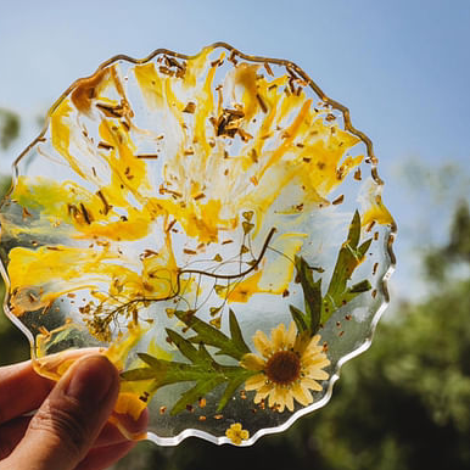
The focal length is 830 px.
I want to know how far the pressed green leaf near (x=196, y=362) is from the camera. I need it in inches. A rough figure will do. Approx. 9 in.
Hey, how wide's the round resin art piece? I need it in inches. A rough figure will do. Approx. 4 in.
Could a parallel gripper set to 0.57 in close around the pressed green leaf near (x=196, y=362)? No.
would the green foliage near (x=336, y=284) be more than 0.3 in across Yes.
